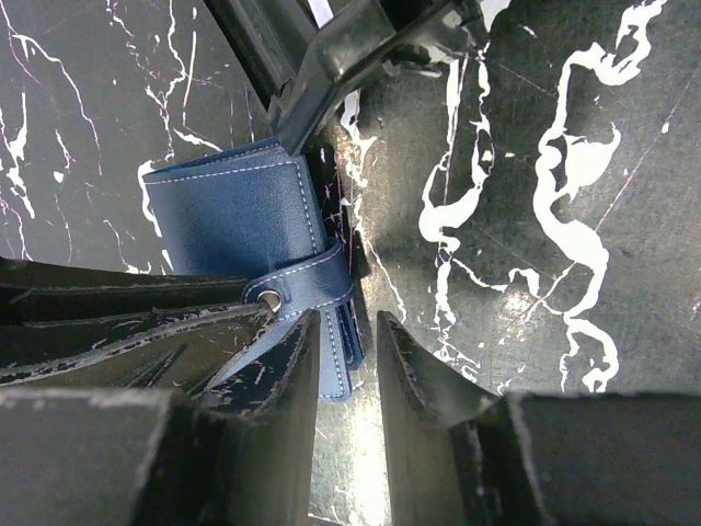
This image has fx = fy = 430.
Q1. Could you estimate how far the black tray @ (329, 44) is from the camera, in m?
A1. about 0.073 metres

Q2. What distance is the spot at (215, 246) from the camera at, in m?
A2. about 0.171 metres

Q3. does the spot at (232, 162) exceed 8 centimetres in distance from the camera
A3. yes

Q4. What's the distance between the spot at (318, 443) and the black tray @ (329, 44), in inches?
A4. about 7.8 inches

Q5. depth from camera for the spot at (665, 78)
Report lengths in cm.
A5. about 12.2 centimetres

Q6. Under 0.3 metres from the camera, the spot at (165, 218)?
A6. yes

